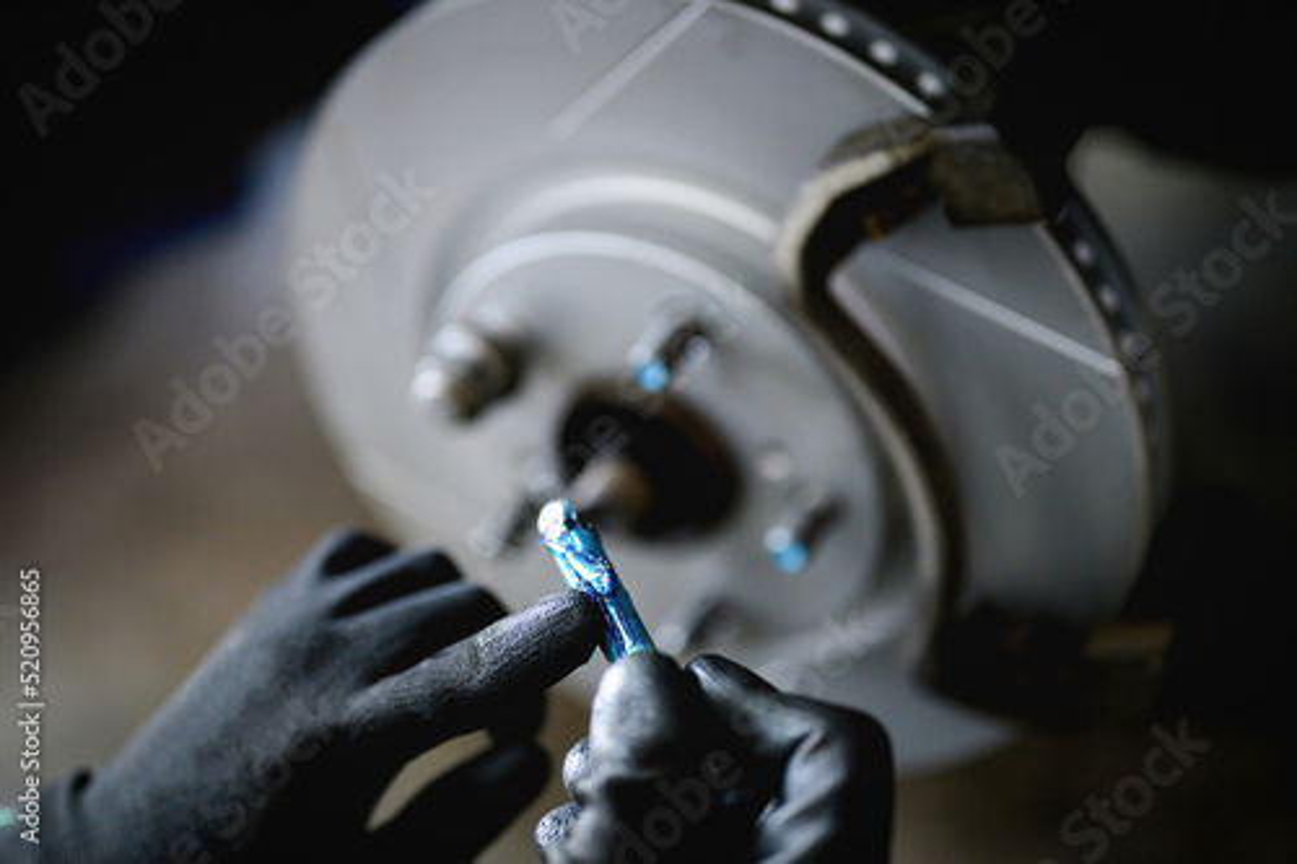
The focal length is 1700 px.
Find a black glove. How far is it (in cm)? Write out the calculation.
Location: (719, 774)
Endpoints: (564, 766), (891, 779)
Span in the image = √((891 - 564)² + (779 - 766)²) = 327 px
True span ≈ 8.7 cm
Distance = focal length · true span / span in the image = 1700 · 8.7 / 327 = 45.2 cm
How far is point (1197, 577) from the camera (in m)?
0.596
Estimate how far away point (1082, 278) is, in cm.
52.0
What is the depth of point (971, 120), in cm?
50.2
